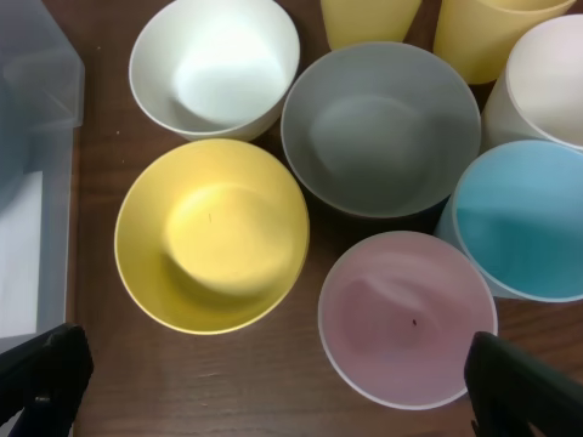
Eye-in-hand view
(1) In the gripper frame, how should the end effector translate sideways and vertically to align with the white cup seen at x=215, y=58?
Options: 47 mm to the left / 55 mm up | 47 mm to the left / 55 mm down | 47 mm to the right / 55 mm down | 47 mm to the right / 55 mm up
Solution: 47 mm to the left / 55 mm up
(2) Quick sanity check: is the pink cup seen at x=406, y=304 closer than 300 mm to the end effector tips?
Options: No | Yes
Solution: Yes
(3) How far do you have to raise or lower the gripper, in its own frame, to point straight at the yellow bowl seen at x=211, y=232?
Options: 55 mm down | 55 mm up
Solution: 55 mm down
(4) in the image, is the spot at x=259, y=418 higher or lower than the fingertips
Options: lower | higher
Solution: lower
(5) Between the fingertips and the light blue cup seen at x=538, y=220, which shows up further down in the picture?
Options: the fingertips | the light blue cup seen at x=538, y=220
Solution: the fingertips
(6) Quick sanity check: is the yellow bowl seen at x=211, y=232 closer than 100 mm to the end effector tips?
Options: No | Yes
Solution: No
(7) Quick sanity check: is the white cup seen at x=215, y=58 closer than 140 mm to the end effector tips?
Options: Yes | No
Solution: No
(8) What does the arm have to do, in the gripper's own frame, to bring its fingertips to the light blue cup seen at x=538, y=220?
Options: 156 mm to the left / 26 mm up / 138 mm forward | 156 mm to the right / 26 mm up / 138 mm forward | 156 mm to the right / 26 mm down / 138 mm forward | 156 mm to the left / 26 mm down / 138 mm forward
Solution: 156 mm to the right / 26 mm down / 138 mm forward
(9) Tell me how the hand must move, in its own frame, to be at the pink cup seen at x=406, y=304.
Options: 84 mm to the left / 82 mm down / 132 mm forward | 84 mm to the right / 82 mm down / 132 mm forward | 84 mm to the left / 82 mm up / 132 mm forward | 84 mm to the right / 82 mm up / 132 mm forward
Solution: 84 mm to the right / 82 mm down / 132 mm forward
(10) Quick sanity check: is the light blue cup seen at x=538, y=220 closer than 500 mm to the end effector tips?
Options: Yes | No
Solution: Yes
